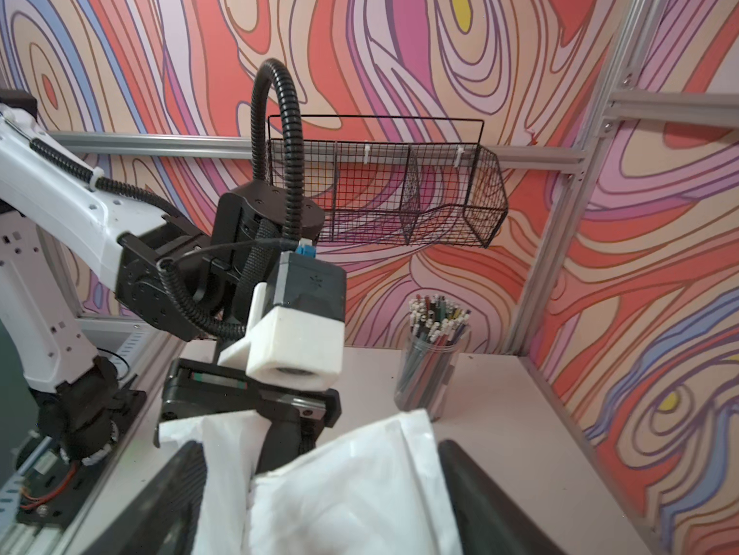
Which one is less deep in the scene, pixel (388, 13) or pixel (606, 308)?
pixel (388, 13)
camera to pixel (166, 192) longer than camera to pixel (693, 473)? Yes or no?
yes
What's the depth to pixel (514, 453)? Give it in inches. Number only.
21.5
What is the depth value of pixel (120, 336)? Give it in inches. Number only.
24.7
